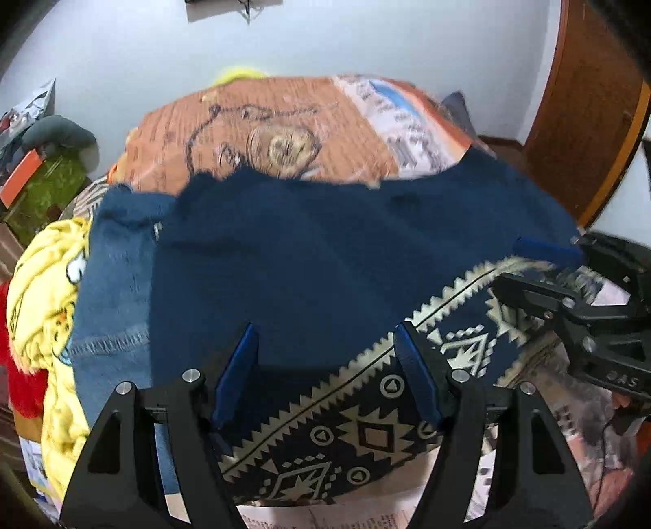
Find which of pixel 259,316 and pixel 427,93 lies farther from the camera. pixel 427,93
Given the navy patterned garment at 304,252 and the spot at 284,122, return the one closer to the camera. the navy patterned garment
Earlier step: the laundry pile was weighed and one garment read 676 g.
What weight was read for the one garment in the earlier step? 676 g
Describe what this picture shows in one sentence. Black robot grippers are at a heap of clothes, with a navy patterned garment on top, denim and yellow fabric at the left, and a brown door behind.
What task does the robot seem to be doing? It seems to be handling or sorting a pile of clothes with its grippers.
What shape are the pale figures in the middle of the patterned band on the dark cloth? They are angular, geometric figures built from diamonds and triangles.
